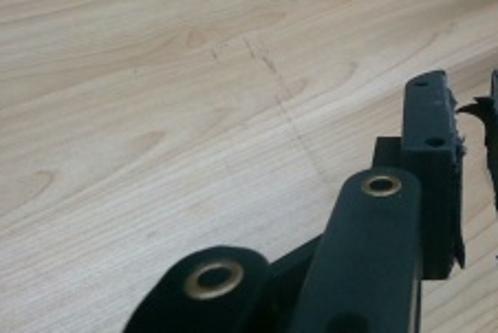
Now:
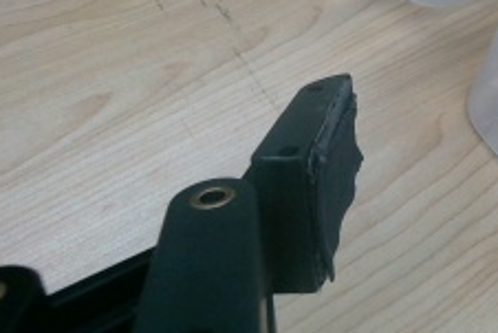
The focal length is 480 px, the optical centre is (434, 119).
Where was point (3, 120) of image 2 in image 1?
[71, 150]
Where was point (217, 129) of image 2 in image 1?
[254, 169]
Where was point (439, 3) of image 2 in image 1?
[465, 64]
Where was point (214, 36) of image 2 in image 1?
[259, 85]
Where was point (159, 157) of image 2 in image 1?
[201, 192]
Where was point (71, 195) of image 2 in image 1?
[122, 221]
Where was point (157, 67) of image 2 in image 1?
[207, 110]
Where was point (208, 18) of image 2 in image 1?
[255, 68]
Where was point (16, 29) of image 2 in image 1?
[91, 70]
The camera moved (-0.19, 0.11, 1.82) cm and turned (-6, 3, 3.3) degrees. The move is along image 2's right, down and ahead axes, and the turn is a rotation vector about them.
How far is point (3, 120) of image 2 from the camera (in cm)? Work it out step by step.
In image 1: (71, 150)
Lens distortion: too large to triangulate
Depth: about 21.2 cm
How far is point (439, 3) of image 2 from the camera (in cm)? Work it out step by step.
In image 1: (465, 64)
Lens distortion: small
Corrected for the turn = (465, 64) rotated by (6, -3, -3.3) degrees = (435, 11)
Shift in y = 11 - 3 = 8 px, too small to triangulate
Depth: about 29.9 cm
